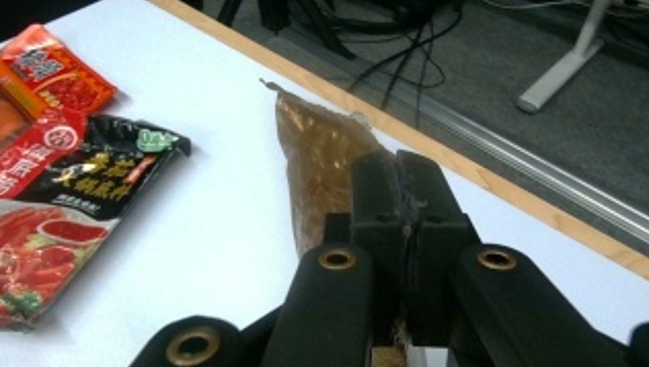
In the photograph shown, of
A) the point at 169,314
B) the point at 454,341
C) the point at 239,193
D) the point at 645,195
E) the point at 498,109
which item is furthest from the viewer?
the point at 498,109

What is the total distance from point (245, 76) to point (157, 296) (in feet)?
0.87

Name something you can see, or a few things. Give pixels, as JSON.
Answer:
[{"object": "packet", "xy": [315, 156]}]

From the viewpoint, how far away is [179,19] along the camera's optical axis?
0.59 m

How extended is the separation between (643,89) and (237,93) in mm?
1491

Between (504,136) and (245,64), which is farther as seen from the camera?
(504,136)

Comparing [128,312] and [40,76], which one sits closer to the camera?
[128,312]

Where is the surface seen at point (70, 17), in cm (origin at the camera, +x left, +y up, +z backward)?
(33.8, 22.3, -60.4)

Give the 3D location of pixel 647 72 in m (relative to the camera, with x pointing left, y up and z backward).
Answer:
(-1.114, 0.382, -1.462)

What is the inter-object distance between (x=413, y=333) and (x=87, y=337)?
312 mm

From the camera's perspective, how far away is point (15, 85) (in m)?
0.50

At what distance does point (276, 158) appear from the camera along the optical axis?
422 millimetres

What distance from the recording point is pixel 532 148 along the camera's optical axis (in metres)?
1.27

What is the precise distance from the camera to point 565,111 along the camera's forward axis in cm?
136.4

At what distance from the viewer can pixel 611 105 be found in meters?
1.37

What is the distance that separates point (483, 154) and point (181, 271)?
108.9 cm

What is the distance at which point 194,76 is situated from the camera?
0.51m

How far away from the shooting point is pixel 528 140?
129.4 centimetres
